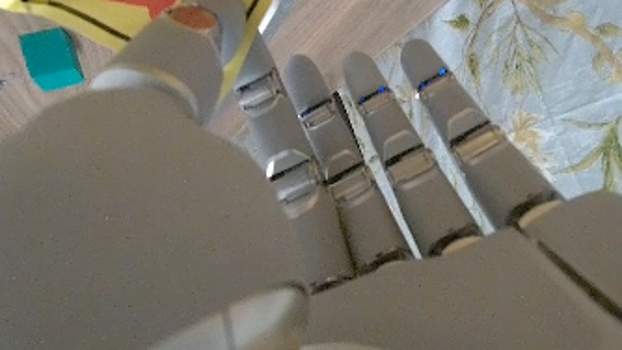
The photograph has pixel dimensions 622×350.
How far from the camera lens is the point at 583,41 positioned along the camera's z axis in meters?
0.38

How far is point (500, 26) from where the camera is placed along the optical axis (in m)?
0.46

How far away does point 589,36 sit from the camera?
1.236 feet

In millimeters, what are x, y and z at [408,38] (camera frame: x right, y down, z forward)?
(149, -189, 607)

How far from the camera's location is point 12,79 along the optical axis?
31.2 centimetres

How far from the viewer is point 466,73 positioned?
0.53 metres

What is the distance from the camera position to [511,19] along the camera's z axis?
0.45 metres

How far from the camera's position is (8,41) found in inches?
10.47

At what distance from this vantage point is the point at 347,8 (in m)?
0.41

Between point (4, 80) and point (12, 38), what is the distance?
6.2 centimetres

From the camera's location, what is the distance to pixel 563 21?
0.40 meters

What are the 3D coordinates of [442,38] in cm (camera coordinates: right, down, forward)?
(18.2, -17.3, 55.3)

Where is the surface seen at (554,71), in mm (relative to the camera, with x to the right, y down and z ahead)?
(261, -101, 422)
